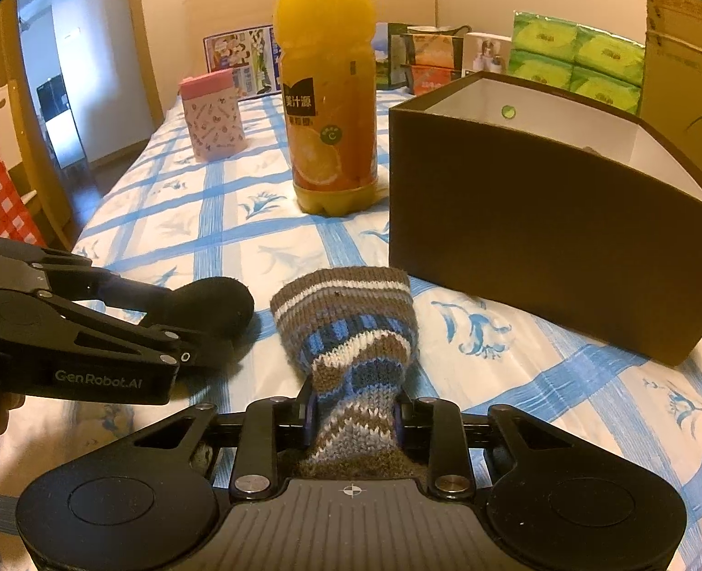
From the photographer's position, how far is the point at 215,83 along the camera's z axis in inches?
15.72

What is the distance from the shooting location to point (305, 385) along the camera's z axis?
0.130 meters

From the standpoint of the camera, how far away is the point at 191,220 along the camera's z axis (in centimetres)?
32.9

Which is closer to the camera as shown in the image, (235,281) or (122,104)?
(235,281)

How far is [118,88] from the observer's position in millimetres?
1952

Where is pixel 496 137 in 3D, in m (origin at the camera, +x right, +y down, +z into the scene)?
(0.073, -0.075, 0.150)

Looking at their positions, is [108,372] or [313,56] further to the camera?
[313,56]

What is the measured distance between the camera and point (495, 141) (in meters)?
0.152

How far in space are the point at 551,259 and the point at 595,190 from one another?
0.168ft

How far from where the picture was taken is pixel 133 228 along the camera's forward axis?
0.330 meters

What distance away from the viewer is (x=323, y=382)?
0.125m

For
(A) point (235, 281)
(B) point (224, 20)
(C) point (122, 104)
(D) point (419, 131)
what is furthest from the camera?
(C) point (122, 104)

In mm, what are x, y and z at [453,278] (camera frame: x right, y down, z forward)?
(69, -5, 222)

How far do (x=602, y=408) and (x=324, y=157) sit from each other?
0.918 ft

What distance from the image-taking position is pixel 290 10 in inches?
8.16

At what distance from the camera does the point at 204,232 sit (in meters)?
0.309

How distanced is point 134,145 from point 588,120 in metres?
3.093

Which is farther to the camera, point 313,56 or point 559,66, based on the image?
point 559,66

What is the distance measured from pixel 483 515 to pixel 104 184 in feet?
9.523

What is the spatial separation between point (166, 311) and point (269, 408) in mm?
126

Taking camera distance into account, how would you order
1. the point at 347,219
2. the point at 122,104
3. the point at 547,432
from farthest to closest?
the point at 122,104 → the point at 347,219 → the point at 547,432

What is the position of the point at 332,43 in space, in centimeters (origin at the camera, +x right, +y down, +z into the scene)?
(-1.5, -19.1, 22.0)

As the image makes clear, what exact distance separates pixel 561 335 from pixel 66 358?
25.1cm
